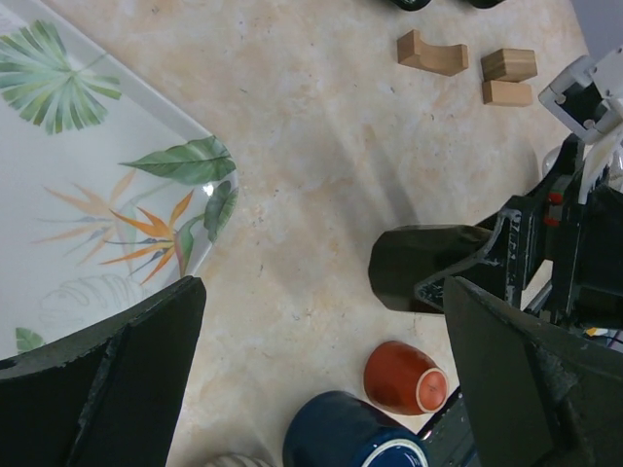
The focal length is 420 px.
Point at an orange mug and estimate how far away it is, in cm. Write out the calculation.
Pixel: (405, 379)
Edges: (366, 362), (444, 401)
Span in the image = √((444 - 366)² + (401 - 362)²) = 87 px
Physical span ≈ 7.4 cm
Distance = focal length · physical span / span in the image = 420 · 7.4 / 87 = 35.7 cm
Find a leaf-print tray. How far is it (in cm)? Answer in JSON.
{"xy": [70, 184], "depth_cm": 27.2}
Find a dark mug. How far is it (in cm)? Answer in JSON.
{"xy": [342, 433], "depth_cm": 30.8}
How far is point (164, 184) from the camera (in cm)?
30.3
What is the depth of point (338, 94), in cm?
38.6
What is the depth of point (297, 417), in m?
0.348
